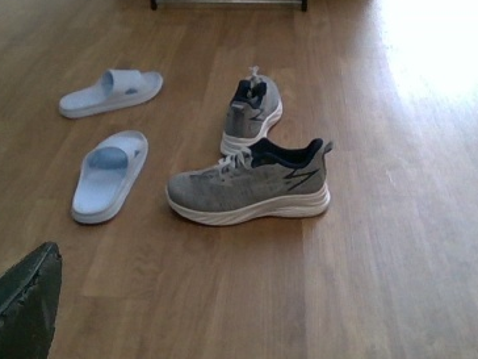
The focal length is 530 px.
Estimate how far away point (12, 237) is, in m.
0.81
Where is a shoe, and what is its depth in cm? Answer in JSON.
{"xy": [268, 180], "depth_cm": 81.9}
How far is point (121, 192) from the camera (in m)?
0.87
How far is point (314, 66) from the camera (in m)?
1.30
